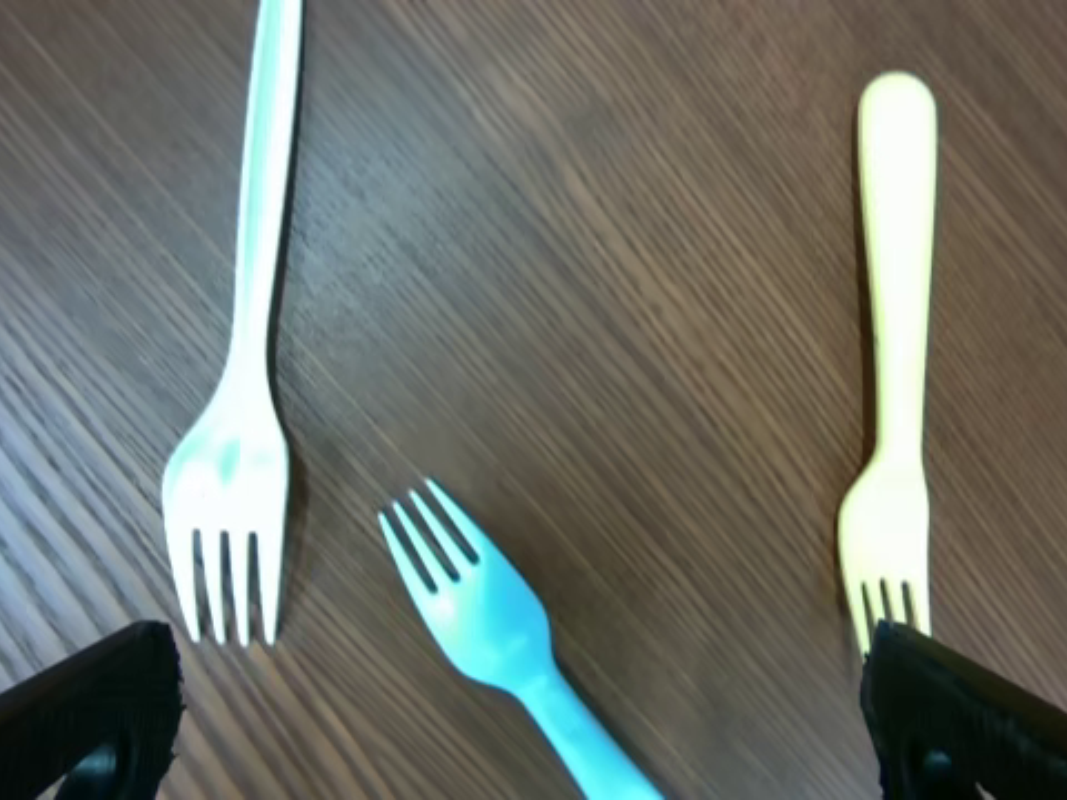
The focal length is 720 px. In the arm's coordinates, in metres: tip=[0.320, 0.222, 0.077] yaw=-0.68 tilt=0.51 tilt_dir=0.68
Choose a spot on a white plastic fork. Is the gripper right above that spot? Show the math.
White plastic fork: at (225, 470)
Spot straight below the gripper: (483, 551)
Gap right in the image ~ -0.062 m
Gap up in the image ~ 0.019 m
Image right, in the arm's axes = (cos(yaw), sin(yaw)) = (cos(-0.68), sin(-0.68)) = (0.778, -0.629)
Image up, in the arm's axes = (-sin(yaw), cos(yaw)) = (0.629, 0.778)
Move = gap right * image right + gap up * image up = -0.062 * (0.778, -0.629) + 0.019 * (0.629, 0.778) = (-0.036, 0.054) m
New position = tip + move = (0.320, 0.222) + (-0.036, 0.054) = (0.284, 0.276) m
Length of the move = sqrt((-0.036)**2 + 0.054**2) = 0.065 m
Lined up (within 0.02 m)? 0.065 >= 0.02, so no
